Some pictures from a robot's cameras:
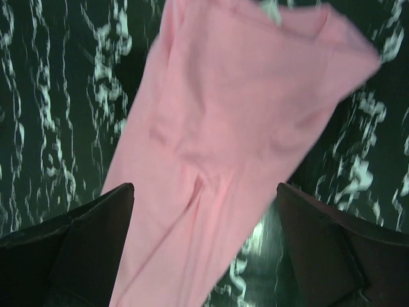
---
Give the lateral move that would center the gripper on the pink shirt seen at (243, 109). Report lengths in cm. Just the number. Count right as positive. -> 4.7
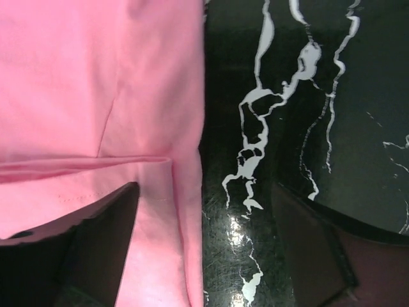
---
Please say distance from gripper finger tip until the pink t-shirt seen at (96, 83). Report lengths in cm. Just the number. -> 8.7
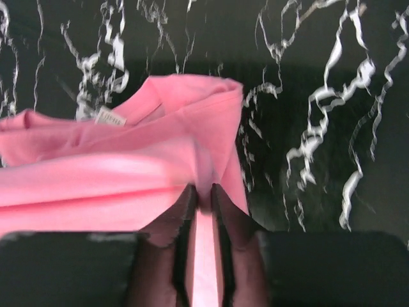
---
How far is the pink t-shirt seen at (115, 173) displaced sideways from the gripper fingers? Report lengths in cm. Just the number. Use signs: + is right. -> -5.9
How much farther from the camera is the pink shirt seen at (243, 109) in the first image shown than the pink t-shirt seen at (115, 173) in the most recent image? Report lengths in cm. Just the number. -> 14.6
